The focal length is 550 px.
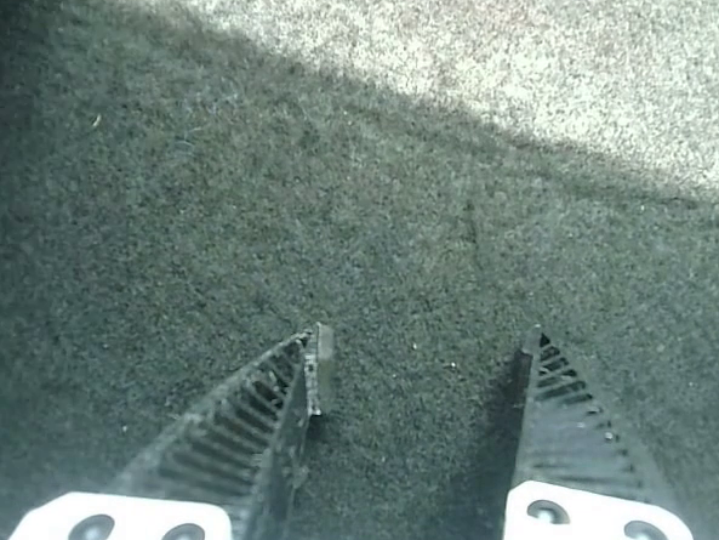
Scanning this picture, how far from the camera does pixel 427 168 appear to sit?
142mm

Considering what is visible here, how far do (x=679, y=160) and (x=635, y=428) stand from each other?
6.8cm

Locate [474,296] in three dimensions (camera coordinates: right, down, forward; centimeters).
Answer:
(2.9, 0.7, 13.8)

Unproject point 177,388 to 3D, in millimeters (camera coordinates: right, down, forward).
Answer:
(-45, 29, 136)

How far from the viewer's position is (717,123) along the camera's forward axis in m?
0.142

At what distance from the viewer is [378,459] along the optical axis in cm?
13.2

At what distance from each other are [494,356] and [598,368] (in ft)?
0.082

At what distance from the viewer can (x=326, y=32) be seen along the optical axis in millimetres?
148

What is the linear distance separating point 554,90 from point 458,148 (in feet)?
0.097

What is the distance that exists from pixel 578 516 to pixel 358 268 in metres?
0.078

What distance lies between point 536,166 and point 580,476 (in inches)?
3.20

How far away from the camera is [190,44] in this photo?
149 millimetres

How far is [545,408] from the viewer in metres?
0.101

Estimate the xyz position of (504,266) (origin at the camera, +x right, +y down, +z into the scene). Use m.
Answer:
(0.036, -0.001, 0.138)

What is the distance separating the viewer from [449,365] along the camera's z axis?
13.6 cm

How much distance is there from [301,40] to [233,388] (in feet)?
0.312

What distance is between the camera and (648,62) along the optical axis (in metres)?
0.144

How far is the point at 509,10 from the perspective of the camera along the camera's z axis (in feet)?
0.485
